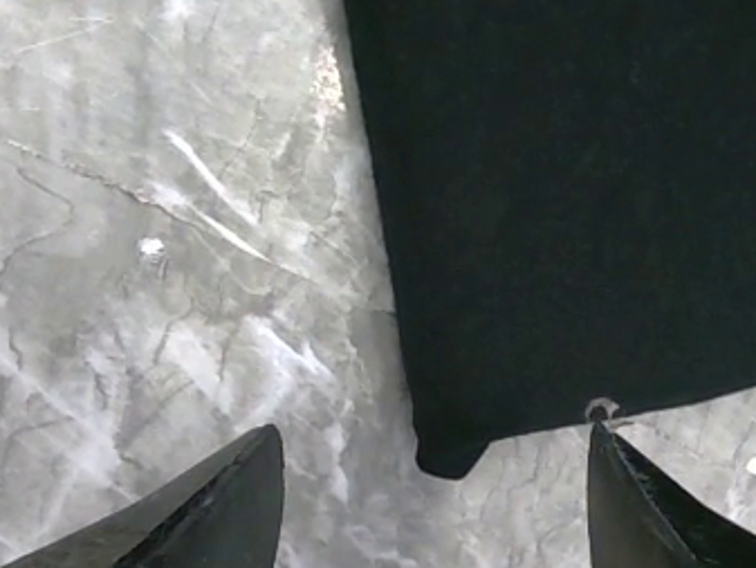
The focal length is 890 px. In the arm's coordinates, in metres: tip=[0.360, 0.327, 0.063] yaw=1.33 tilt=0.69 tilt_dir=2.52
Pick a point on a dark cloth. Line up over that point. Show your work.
Dark cloth: at (745, 97)
Where the gripper would land: (373, 374)
Offset right in the image ≈ 0.084 m
Offset up in the image ≈ 0.059 m
Image right, in the arm's axes = (cos(yaw), sin(yaw)) = (cos(1.33), sin(1.33)) = (0.238, 0.971)
Image up, in the arm's axes = (-sin(yaw), cos(yaw)) = (-0.971, 0.238)
Move = offset right * image right + offset up * image up = 0.084 * (0.238, 0.971) + 0.059 * (-0.971, 0.238) = (-0.037, 0.096) m
New position = tip + move = (0.360, 0.327) + (-0.037, 0.096) = (0.323, 0.423) m
Length of the move = sqrt((-0.037)^2 + 0.096^2) = 0.103 m
Lined up before the move (within 0.02 m)? 0.103 >= 0.02, so no
